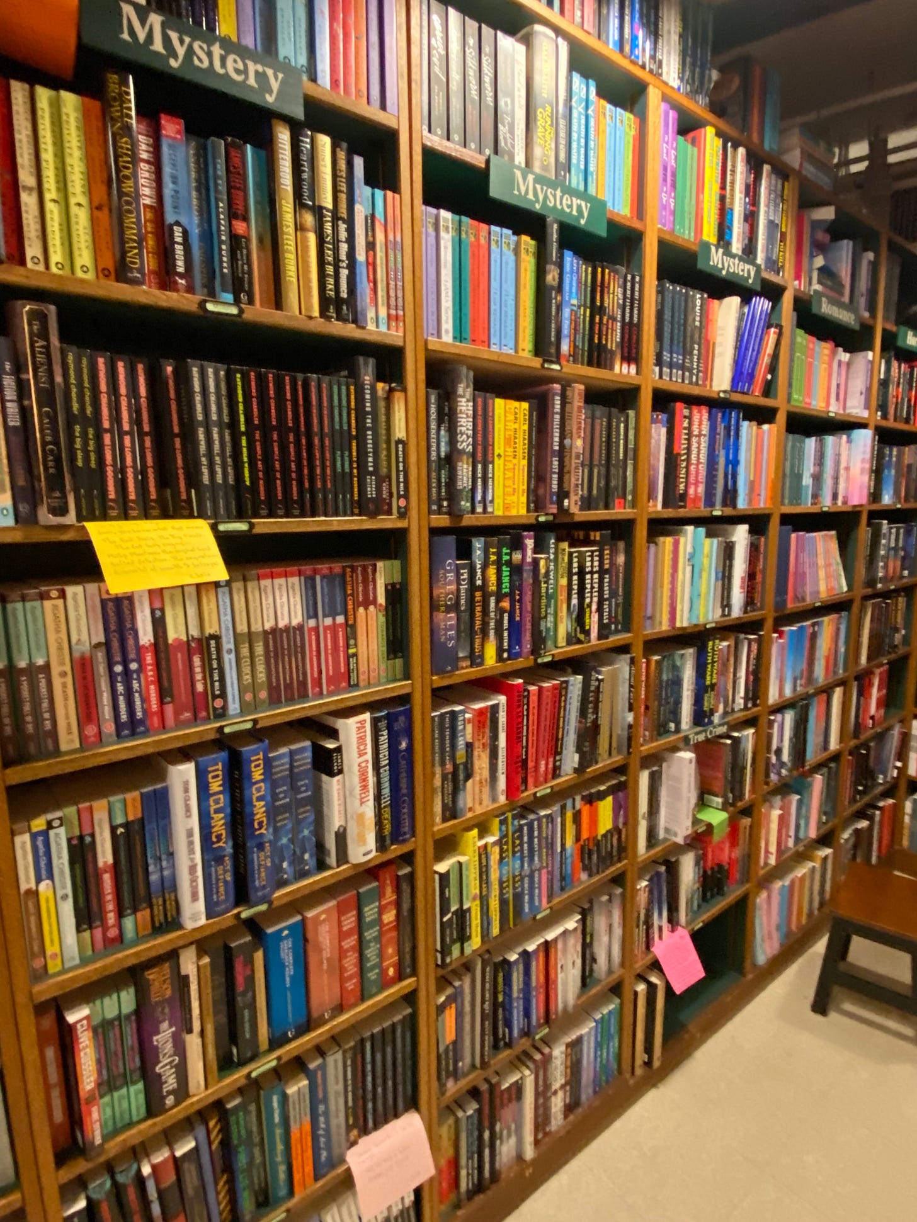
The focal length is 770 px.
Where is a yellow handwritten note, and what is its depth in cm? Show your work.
Pixel: (155, 554)
Opposite edges: (96, 551), (222, 556)
Apparent size = √((222 - 96)² + (556 - 551)²) = 126 px
True size ≈ 14.9 cm
Depth = focal length · true size / apparent size = 770 · 14.9 / 126 = 91.1 cm
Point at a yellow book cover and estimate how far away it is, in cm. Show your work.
Pixel: (285, 216)
Opposite edges: (280, 119), (290, 311)
Apparent size = √((290 - 280)² + (311 - 119)²) = 192 px
True size ≈ 25.0 cm
Depth = focal length · true size / apparent size = 770 · 25.0 / 192 = 100.3 cm
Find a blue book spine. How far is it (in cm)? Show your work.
Pixel: (252, 820)
Opposite edges: (250, 736), (256, 903)
Apparent size = √((256 - 250)² + (903 - 736)²) = 167 px
True size ≈ 23.0 cm
Depth = focal length · true size / apparent size = 770 · 23.0 / 167 = 106.0 cm
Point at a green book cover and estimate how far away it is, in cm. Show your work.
Pixel: (463, 282)
Opposite edges: (463, 216), (465, 342)
Apparent size = √((465 - 463)² + (342 - 216)²) = 126 px
True size ≈ 19.5 cm
Depth = focal length · true size / apparent size = 770 · 19.5 / 126 = 119.2 cm
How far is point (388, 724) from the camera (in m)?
1.18
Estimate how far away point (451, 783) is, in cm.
128.9
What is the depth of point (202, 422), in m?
0.96
